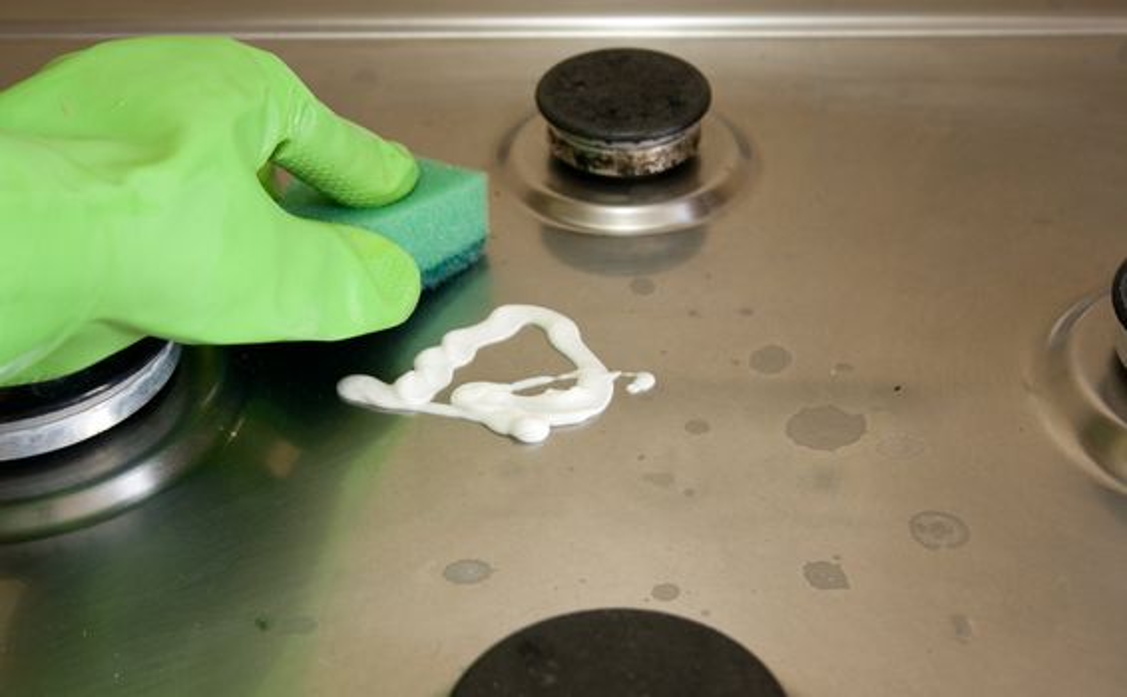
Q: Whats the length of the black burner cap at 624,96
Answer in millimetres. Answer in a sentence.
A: It measures roughly 71 millimetres.
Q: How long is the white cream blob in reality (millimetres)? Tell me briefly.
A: close to 115 millimetres
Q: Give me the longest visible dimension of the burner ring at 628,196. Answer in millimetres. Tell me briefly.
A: around 100 millimetres
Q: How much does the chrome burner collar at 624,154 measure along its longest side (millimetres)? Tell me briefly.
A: Looks like 58 millimetres.
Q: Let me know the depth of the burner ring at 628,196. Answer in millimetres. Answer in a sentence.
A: It's about 897 millimetres away.
